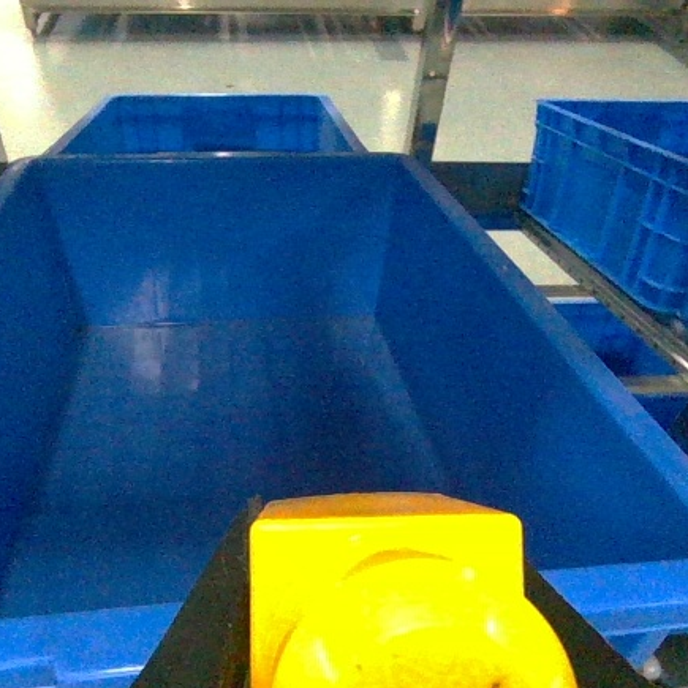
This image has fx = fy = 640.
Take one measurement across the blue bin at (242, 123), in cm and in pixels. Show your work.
Actual span ≈ 33.2 cm
Opposite edges: (74, 125), (345, 123)
Span in the image = √((345 − 74)² + (125 − 123)²) = 271 px
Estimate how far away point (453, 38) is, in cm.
87.0
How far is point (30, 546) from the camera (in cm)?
43.7
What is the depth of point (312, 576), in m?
0.069
